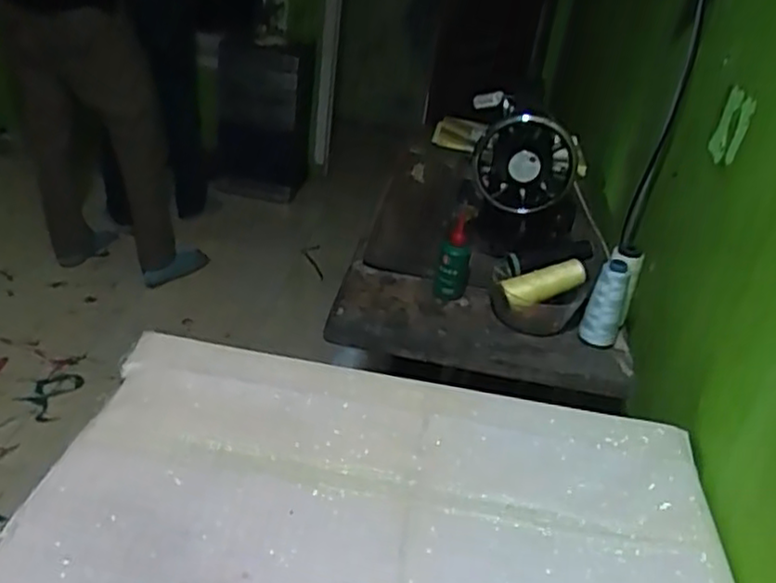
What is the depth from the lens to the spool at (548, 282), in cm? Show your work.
Opposite edges: (505, 296), (586, 271)
Physical size across the view ≈ 11.0 cm
Size in pixels = √((586 − 505)² + (296 − 271)²) = 85 px
Focal length ≈ 700 px
Distance = focal length × physical size ÷ size in pixels = 700 × 11.0 ÷ 85 = 90.6 cm
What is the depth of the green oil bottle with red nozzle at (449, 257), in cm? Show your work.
Opposite edges: (464, 215), (444, 300)
Physical size across the view ≈ 11.8 cm
Size in pixels = √((464 − 444)² + (300 − 215)²) = 87 px
Distance = focal length × physical size ÷ size in pixels = 700 × 11.8 ÷ 87 = 94.9 cm
